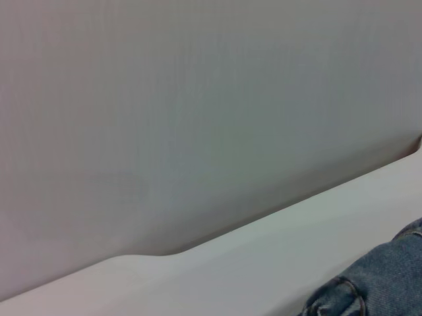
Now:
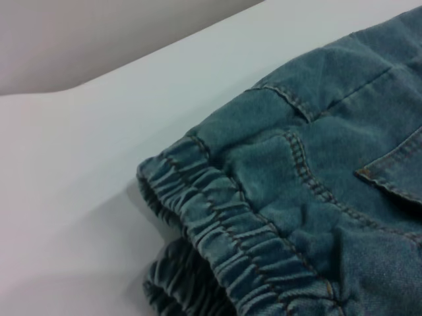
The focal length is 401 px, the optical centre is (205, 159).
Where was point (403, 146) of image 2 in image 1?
out of view
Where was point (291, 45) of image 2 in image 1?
[388, 225]
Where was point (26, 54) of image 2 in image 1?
[149, 223]
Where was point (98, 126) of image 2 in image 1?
[198, 294]
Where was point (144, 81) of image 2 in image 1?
[242, 252]
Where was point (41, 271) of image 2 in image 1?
out of view
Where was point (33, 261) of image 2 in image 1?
out of view
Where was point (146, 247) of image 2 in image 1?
out of view
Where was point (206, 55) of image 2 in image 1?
[302, 229]
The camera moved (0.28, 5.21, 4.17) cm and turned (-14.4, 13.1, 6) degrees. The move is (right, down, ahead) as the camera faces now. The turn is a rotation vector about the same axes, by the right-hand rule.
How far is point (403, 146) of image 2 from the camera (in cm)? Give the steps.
Same point in image 1: out of view, so can't triangulate
Depth by eye ~ 28.3 cm
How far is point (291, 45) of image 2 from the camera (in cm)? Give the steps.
Same point in image 1: (388, 225)
Lens distortion: small
Without the rotation = (388, 225) rotated by (14.4, -13.1, -6) degrees = (286, 109)
Shift in y = 109 - 45 = 64 px
Pixels from centre = 109 - 159 = -50 px
Depth = (focal length * move down - pixels from centre * move ahead) / shift = (401 * 5.21 - (-50) * 4.17) / 64 = (2089.21 - (-208.5)) / 64 = 2297.71 / 64 = 35.9 cm
